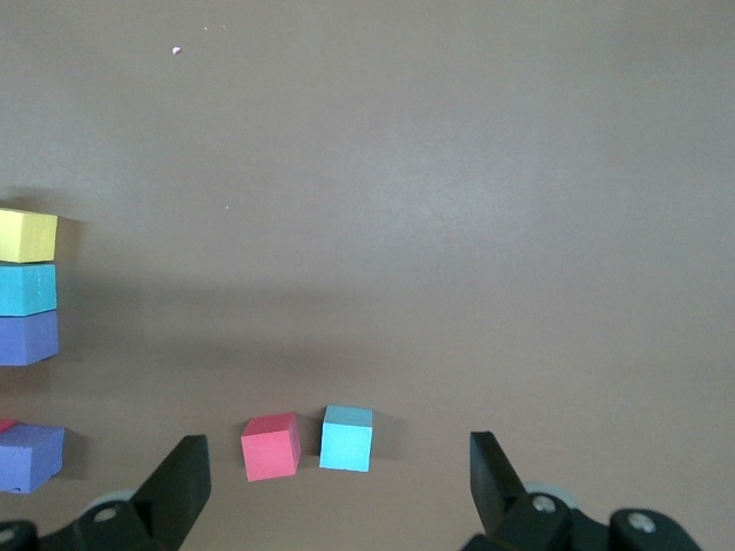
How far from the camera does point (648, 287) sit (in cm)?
59.0

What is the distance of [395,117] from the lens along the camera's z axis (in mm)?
563

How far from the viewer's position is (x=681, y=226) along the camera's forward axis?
582 millimetres

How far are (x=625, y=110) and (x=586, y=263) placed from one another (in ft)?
0.661

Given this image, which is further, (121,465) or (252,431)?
(121,465)

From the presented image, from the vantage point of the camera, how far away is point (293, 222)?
1.884 ft

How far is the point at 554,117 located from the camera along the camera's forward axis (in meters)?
0.566

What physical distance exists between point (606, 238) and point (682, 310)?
5.75 inches

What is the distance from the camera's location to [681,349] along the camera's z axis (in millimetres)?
599

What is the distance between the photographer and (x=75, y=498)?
60.7cm

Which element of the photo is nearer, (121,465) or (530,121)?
(530,121)

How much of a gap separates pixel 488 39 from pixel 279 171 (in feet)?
1.023

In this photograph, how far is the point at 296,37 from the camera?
551mm

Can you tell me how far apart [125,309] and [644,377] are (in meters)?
0.704

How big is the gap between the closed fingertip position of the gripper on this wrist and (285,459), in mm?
428

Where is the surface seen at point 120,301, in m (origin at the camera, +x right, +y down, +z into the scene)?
(-0.329, 0.032, 0.581)

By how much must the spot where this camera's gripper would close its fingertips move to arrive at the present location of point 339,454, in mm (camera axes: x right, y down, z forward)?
(-27, 159, 385)

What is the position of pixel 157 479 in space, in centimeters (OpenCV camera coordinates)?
(-5.7, 5.4, 11.9)

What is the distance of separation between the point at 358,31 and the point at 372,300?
13.36 inches

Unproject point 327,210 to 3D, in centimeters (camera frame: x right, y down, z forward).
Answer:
(-5.4, -8.6, 57.3)

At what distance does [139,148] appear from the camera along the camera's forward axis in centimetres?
56.2

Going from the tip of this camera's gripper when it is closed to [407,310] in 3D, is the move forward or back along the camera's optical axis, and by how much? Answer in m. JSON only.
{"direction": "forward", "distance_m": 0.424}

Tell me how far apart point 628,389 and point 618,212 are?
0.242 meters

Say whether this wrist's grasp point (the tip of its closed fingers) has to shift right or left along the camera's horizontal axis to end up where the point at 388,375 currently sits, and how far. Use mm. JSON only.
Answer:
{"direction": "right", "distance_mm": 36}
